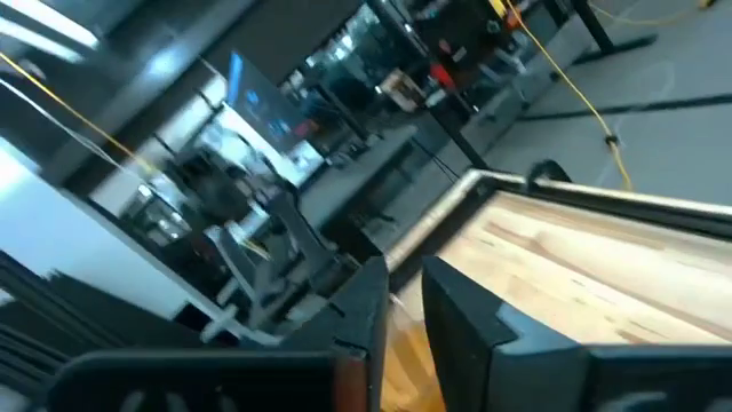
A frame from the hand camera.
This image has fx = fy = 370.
### From the camera, how far is the spot at (677, 45)?
(A) 6.74 meters (B) 1.40 meters (C) 2.36 meters (D) 3.99 meters
C

### Order the spot at (284, 126) and the spot at (150, 136) by distance to the camera: which is closest?
(A) the spot at (150, 136) (B) the spot at (284, 126)
B

### Depth estimate for the spot at (547, 98), please.
(A) 2.04 meters (B) 3.20 meters
B

### What's the z-distance of the spot at (404, 361) from the camera?
(A) 0.28 meters (B) 0.59 meters
B

